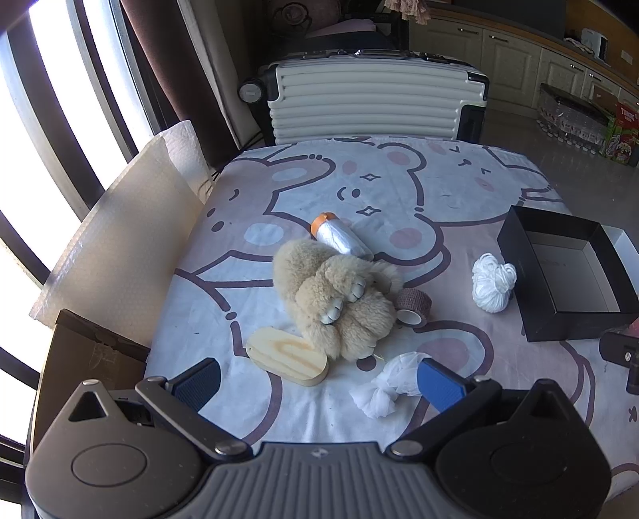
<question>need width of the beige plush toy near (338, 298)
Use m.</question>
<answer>0.137 meters</answer>
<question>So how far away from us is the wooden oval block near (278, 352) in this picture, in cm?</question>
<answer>31.0 centimeters</answer>
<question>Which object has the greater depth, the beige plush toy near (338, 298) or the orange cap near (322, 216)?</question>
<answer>The orange cap</answer>
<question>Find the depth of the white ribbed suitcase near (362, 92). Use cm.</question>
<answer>50.7 centimeters</answer>
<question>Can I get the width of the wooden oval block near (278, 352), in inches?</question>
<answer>1.8 inches</answer>
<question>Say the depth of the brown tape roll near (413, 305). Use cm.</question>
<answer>30.0 centimeters</answer>
